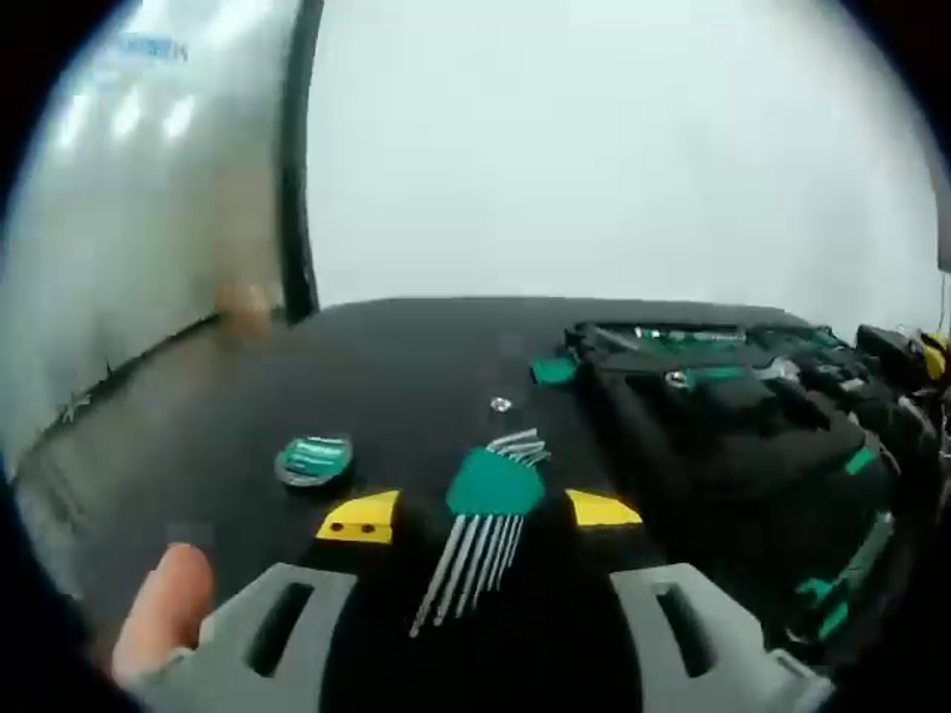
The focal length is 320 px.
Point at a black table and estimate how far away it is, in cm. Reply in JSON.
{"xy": [387, 372], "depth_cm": 30.4}
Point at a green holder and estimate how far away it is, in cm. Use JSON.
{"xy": [491, 498], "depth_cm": 16.0}
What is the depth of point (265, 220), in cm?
48.5
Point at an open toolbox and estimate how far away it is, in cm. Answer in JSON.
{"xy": [728, 401], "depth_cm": 18.1}
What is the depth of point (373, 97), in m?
0.459
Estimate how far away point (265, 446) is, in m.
0.193
